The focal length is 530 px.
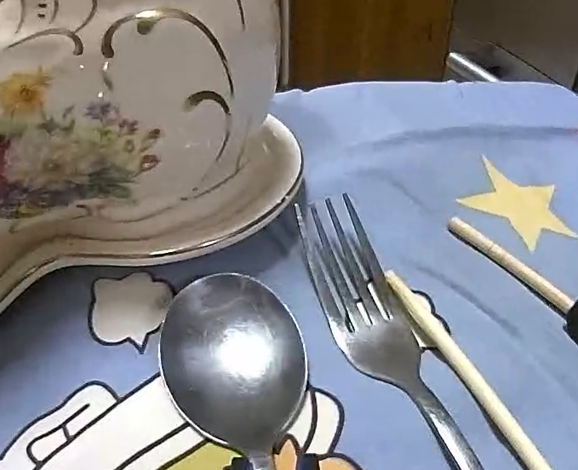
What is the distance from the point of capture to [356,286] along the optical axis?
0.169 m

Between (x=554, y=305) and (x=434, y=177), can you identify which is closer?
(x=554, y=305)

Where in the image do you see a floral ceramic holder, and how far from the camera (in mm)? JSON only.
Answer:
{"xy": [3, 126], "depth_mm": 111}

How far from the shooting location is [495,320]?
16.1cm

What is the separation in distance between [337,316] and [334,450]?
45 millimetres

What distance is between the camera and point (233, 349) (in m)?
0.142

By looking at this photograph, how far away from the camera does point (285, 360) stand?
0.139m

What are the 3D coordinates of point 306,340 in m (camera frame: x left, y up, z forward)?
(-0.005, -0.031, 0.154)

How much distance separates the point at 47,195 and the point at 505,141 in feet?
0.652

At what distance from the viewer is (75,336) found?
153 millimetres

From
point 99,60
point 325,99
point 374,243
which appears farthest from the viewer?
point 325,99

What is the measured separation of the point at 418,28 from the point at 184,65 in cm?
67.1

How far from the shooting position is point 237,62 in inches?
5.03

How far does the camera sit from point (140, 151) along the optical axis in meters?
0.128

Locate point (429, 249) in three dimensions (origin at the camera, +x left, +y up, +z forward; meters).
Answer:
(-0.050, -0.004, 0.183)

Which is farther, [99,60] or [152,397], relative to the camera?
[152,397]

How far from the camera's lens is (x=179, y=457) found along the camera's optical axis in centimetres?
12.5

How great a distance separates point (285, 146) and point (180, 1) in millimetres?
86
